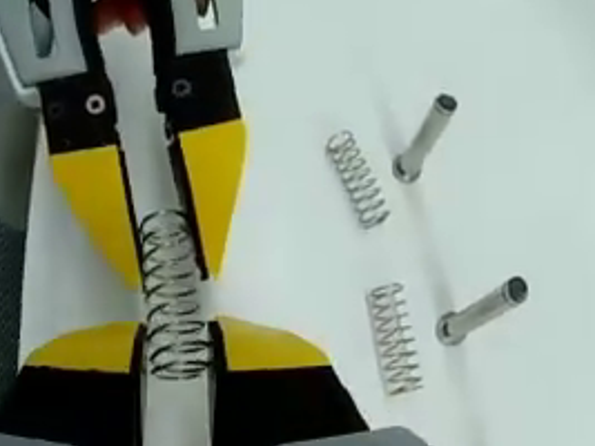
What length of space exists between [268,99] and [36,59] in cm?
16.5

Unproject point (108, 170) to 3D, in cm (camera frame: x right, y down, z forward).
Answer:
(-5.5, -1.4, 12.9)

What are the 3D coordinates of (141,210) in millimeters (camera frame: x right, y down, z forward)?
(-76, -5, 222)

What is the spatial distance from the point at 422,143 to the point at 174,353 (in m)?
0.163

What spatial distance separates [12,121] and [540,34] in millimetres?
414

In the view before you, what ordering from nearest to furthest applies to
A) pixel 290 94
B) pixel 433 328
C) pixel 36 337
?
pixel 36 337 < pixel 433 328 < pixel 290 94

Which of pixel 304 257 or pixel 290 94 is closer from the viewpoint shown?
pixel 304 257

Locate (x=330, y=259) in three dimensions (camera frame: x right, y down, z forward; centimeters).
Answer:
(1.7, 1.8, 23.0)

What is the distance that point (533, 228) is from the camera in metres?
0.259

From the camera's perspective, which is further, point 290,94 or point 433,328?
point 290,94

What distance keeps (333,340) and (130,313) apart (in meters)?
0.091

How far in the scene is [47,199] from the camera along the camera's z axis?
0.216m

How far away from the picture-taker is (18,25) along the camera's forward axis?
11.2 centimetres

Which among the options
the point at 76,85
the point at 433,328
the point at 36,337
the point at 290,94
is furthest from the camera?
the point at 290,94

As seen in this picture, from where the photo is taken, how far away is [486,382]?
0.702 ft

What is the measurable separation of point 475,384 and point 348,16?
251 mm

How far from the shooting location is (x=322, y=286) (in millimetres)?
223

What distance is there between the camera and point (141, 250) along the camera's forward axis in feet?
0.462

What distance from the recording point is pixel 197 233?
0.470ft

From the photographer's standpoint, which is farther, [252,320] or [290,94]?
[290,94]

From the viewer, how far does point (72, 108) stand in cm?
12.3

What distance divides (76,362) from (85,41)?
0.096m

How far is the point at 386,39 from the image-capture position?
1.019 feet
